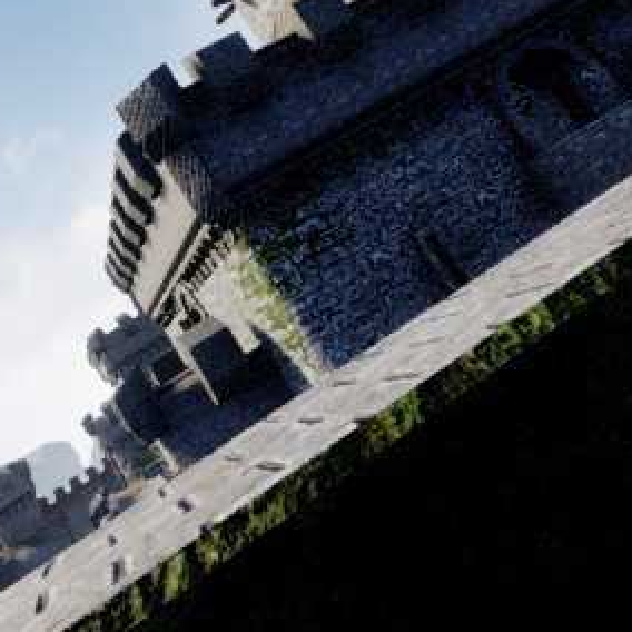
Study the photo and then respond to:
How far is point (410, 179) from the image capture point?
19386mm

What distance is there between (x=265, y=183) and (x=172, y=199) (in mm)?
3393

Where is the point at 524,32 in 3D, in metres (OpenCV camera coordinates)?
(5.70, -8.07, 20.68)

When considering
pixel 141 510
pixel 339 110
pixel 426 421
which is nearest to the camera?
pixel 426 421

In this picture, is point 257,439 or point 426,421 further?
point 257,439

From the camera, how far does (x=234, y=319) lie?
22.6 m

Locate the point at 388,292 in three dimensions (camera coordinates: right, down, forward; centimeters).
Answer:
(168, -68, 1874)

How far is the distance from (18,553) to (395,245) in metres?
64.2

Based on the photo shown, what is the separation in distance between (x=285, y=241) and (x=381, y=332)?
326 centimetres

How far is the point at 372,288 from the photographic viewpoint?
733 inches

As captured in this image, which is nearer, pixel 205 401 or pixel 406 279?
pixel 406 279

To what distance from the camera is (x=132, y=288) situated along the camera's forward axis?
35.4m

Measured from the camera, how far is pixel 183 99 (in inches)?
681

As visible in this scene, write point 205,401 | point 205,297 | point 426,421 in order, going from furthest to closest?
1. point 205,297
2. point 205,401
3. point 426,421

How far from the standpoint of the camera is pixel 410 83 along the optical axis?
1923 cm

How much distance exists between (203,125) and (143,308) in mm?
19851

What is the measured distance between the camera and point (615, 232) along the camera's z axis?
191 cm

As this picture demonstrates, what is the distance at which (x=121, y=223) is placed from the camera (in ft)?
83.7

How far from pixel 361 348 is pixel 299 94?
263 inches

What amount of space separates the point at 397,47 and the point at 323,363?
8.73 metres

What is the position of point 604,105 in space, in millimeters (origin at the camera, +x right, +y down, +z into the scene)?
(8062, -6185, 21861)

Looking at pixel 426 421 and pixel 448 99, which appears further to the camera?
pixel 448 99

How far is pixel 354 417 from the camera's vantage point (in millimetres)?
1581
